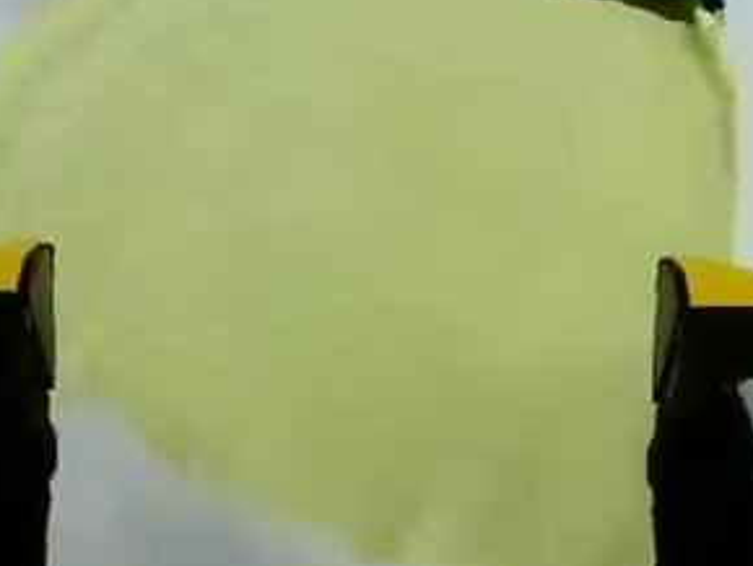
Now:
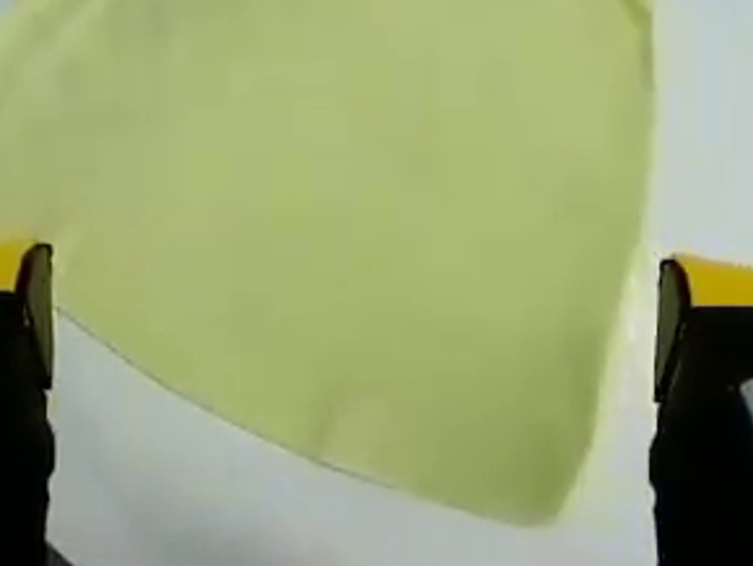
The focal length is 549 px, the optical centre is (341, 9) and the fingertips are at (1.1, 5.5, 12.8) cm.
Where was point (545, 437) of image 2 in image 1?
[619, 523]
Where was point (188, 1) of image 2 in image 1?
[215, 28]
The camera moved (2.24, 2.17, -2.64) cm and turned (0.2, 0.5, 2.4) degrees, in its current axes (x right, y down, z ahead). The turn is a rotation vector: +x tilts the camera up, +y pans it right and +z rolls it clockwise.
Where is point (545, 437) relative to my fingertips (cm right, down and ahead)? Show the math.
In image 1: (619, 523)
Lens distortion: too large to triangulate
Estimated depth ≈ 11.3 cm
Right of the camera ≈ 5.8 cm
Down from the camera ≈ 12.2 cm
Offset = (right, down, depth) - fingertips = (5.8, 12.2, 11.3) - (1.1, 5.5, 12.8) = (4.7, 6.7, -1.5) cm
Would the fingertips close on that exact spot? no
